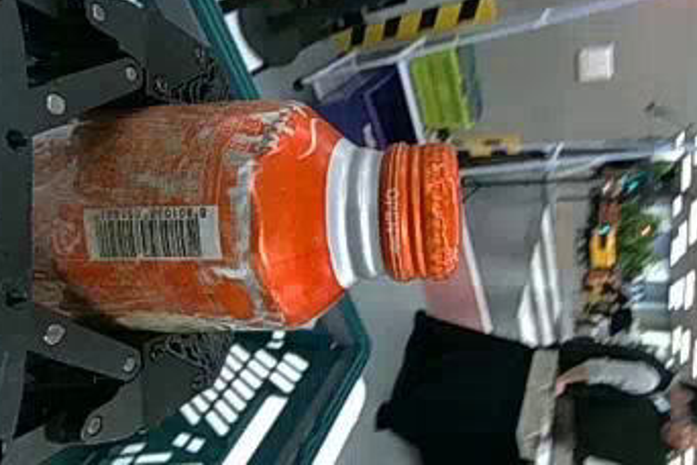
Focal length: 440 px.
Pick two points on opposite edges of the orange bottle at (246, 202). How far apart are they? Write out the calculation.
Physical size ≈ 6.9 cm
Opposite edges: (244, 102), (249, 327)
Size in the image = √((249 - 244)² + (327 - 102)²) = 225 px
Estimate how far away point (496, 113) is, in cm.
212.5
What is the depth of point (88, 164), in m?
0.133
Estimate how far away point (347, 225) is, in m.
0.133
